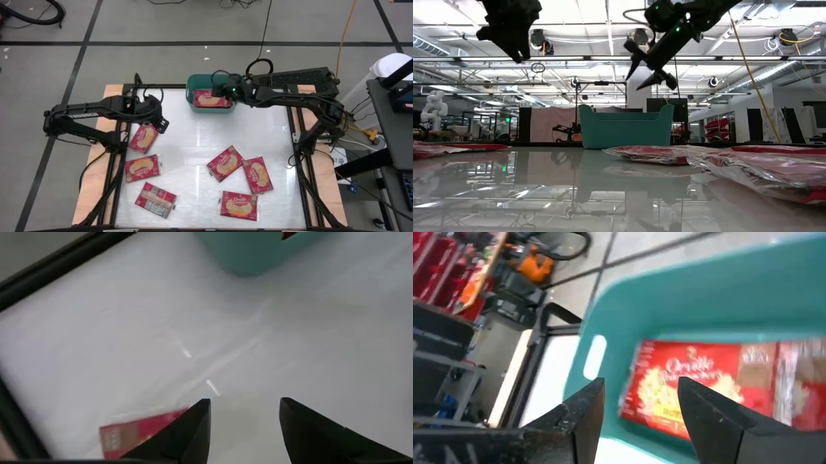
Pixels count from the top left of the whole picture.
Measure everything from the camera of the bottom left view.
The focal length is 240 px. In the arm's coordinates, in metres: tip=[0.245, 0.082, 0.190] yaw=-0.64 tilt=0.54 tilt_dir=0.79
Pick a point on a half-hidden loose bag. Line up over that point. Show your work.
Half-hidden loose bag: at (140, 434)
Where the gripper would land: (223, 409)
Error right in the image ≈ -0.092 m
Error up in the image ≈ -0.026 m
Image right, in the arm's axes = (cos(yaw), sin(yaw)) = (cos(-0.64), sin(-0.64)) = (0.802, -0.597)
Image up, in the arm's axes = (-sin(yaw), cos(yaw)) = (0.597, 0.802)
Move = error right × image right + error up × image up = -0.092 × (0.802, -0.597) + (-0.026) × (0.597, 0.802) = (-0.089, 0.034) m
Target = tip + move = (0.245, 0.082) + (-0.089, 0.034) = (0.156, 0.116) m
Length of the move = √((-0.089)² + 0.034²) = 0.095 m
Lined up to begin with (within 0.02 m)? 0.095 ≥ 0.02, so no
